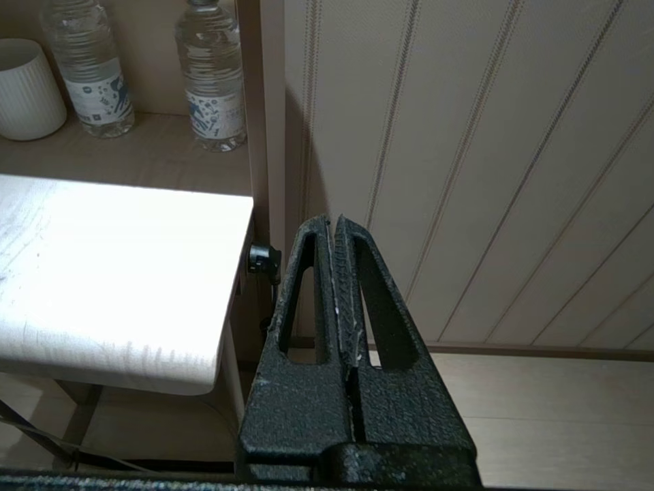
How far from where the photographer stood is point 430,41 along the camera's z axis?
0.561 meters

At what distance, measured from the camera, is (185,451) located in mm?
980

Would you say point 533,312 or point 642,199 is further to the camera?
point 533,312

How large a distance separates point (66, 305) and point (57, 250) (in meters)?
0.072

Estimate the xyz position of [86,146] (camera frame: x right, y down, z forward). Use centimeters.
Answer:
(-31.1, -12.7, 53.7)

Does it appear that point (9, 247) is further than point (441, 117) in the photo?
No

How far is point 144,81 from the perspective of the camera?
1.841 ft

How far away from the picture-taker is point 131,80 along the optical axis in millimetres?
561

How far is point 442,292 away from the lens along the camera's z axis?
96.1cm

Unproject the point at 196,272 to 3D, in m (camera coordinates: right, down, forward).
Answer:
(-0.129, 0.026, 0.417)

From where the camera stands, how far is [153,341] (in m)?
0.372

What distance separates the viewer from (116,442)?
3.215 feet

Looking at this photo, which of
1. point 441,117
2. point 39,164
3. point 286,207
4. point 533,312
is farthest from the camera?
point 533,312

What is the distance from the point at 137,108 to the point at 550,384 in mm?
1118

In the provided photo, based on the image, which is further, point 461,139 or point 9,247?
point 461,139

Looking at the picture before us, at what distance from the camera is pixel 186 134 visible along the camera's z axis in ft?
1.852

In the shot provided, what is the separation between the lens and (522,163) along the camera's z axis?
69.9cm

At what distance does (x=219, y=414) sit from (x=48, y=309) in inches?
28.96

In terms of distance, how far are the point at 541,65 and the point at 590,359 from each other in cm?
88.4

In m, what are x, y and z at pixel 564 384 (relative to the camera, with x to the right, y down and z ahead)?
(0.586, 0.345, 1.132)

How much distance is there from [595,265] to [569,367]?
41.7 centimetres

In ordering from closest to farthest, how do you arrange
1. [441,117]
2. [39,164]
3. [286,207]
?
1. [39,164]
2. [441,117]
3. [286,207]

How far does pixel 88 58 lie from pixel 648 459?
1327 mm
